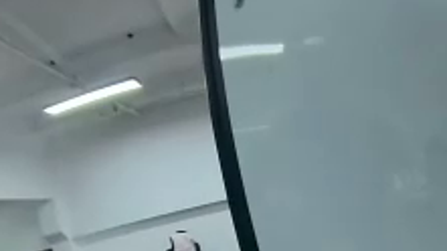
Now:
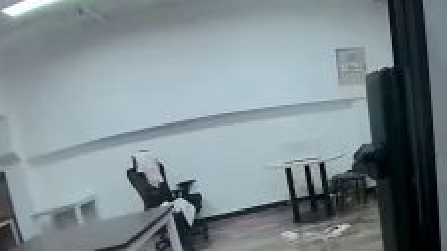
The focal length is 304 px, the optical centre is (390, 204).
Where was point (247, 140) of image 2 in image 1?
hidden
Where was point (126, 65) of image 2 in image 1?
[161, 154]
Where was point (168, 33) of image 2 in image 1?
[197, 123]
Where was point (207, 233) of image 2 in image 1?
out of view
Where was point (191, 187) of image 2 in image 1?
out of view
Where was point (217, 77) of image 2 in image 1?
hidden
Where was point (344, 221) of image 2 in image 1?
out of view
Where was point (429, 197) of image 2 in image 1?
out of view
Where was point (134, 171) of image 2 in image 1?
out of view
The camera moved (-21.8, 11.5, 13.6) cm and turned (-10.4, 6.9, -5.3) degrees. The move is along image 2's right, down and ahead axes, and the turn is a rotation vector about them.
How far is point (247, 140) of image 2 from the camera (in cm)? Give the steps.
Same point in image 1: hidden, so can't triangulate
Depth ≈ 386.8 cm
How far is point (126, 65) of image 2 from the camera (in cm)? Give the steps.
Same point in image 1: (161, 154)
Lens distortion: too large to triangulate
Depth ≈ 301.8 cm
